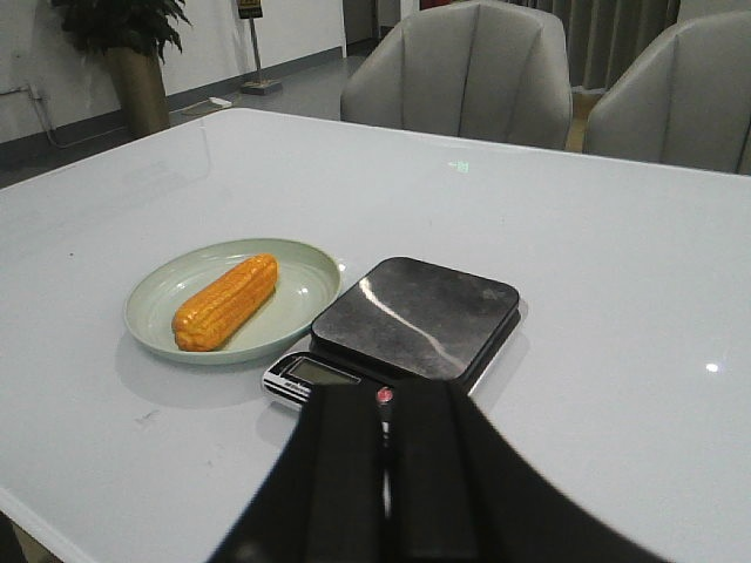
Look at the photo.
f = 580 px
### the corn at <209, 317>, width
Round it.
2 inches.

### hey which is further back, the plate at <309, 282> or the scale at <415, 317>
The plate.

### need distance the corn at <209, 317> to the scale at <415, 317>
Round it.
7 inches.

